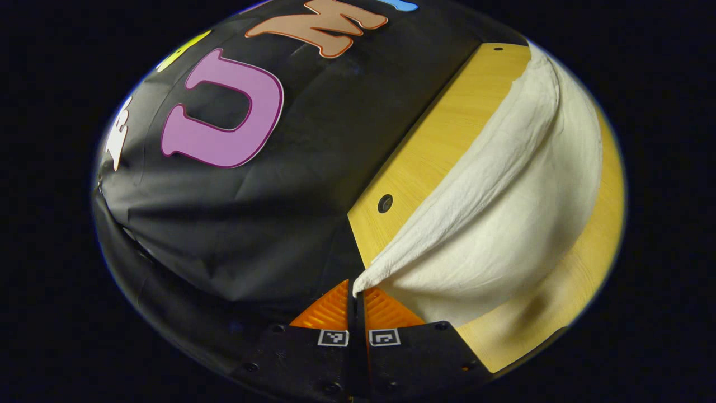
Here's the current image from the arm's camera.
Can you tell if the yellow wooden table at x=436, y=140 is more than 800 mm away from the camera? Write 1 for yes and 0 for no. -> 0
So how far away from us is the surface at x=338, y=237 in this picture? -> Maybe 559 mm.
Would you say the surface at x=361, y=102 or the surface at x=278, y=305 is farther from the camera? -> The farther one is the surface at x=278, y=305.
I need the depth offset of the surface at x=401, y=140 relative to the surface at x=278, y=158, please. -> That's about 92 mm.
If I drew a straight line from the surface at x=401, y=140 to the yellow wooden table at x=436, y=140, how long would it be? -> ~110 mm
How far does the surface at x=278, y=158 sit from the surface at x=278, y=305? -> I'd say 535 mm.
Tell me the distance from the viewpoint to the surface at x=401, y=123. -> The surface at x=401, y=123 sits about 437 mm away.
